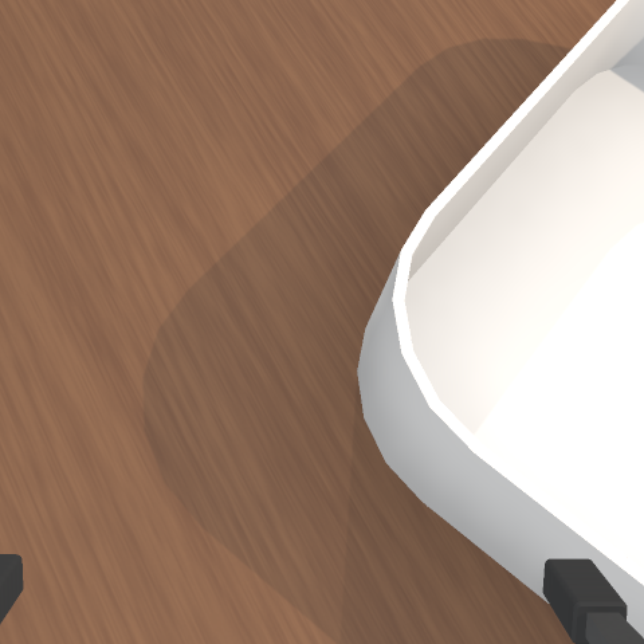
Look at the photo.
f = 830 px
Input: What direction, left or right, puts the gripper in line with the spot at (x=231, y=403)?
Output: Left
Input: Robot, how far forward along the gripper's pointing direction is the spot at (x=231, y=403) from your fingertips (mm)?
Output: Approx. 92 mm
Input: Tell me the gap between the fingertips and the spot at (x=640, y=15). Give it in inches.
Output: Approx. 9.1 in
